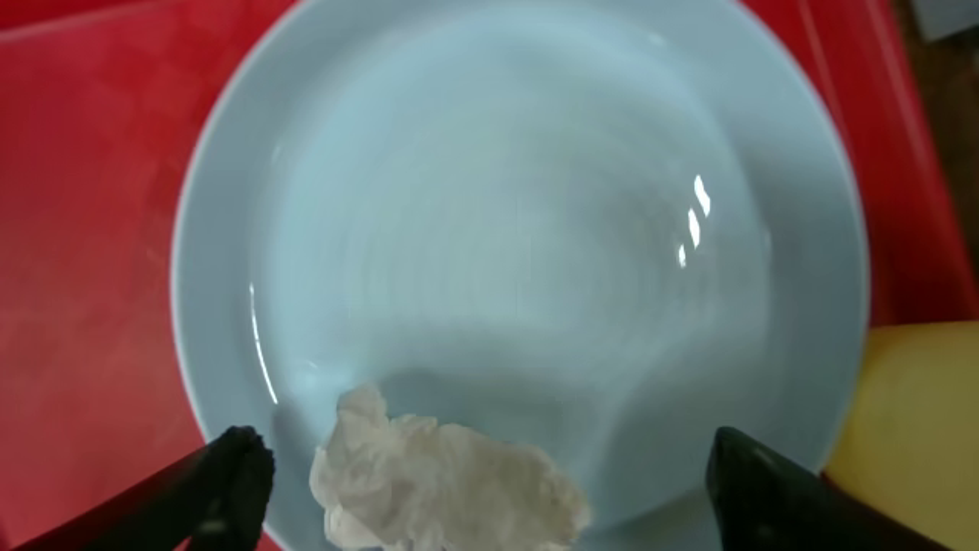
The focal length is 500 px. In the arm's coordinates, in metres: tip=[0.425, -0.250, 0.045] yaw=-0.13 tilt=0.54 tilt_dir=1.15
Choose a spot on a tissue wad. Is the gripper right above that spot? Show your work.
Tissue wad: at (422, 487)
Spot straight below the gripper: (458, 405)
Error right in the image ≈ -0.010 m
Error up in the image ≈ -0.012 m
Image right, in the arm's axes = (cos(yaw), sin(yaw)) = (cos(-0.13), sin(-0.13)) = (0.992, -0.130)
Image up, in the arm's axes = (-sin(yaw), cos(yaw)) = (0.130, 0.992)
Move = error right * image right + error up * image up = -0.010 * (0.992, -0.130) + (-0.012) * (0.130, 0.992) = (-0.011, -0.011) m
Goal = tip + move = (0.425, -0.250) + (-0.011, -0.011) = (0.414, -0.261) m
Length of the move = sqrt((-0.011)^2 + (-0.011)^2) = 0.016 m
Lined up (within 0.02 m)? 0.016 < 0.02, so yes
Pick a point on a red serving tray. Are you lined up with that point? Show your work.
Red serving tray: at (113, 71)
Spot straight below the gripper: (458, 405)
Error right in the image ≈ -0.091 m
Error up in the image ≈ 0.088 m
Image right, in the arm's axes = (cos(yaw), sin(yaw)) = (cos(-0.13), sin(-0.13)) = (0.992, -0.130)
Image up, in the arm's axes = (-sin(yaw), cos(yaw)) = (0.130, 0.992)
Move = error right * image right + error up * image up = -0.091 * (0.992, -0.130) + 0.088 * (0.130, 0.992) = (-0.079, 0.099) m
Goal = tip + move = (0.425, -0.250) + (-0.079, 0.099) = (0.346, -0.151) m
Length of the move = sqrt((-0.079)^2 + 0.099^2) = 0.127 m
Lined up (within 0.02 m)? 0.127 >= 0.02, so no
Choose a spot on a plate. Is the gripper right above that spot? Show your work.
Plate: at (522, 224)
Spot straight below the gripper: (458, 405)
Error right in the image ≈ 0.018 m
Error up in the image ≈ 0.053 m
Image right, in the arm's axes = (cos(yaw), sin(yaw)) = (cos(-0.13), sin(-0.13)) = (0.992, -0.130)
Image up, in the arm's axes = (-sin(yaw), cos(yaw)) = (0.130, 0.992)
Move = error right * image right + error up * image up = 0.018 * (0.992, -0.130) + 0.053 * (0.130, 0.992) = (0.025, 0.050) m
Goal = tip + move = (0.425, -0.250) + (0.025, 0.050) = (0.450, -0.200) m
Length of the move = sqrt(0.025^2 + 0.050^2) = 0.056 m
Lined up (within 0.02 m)? 0.056 >= 0.02, so no
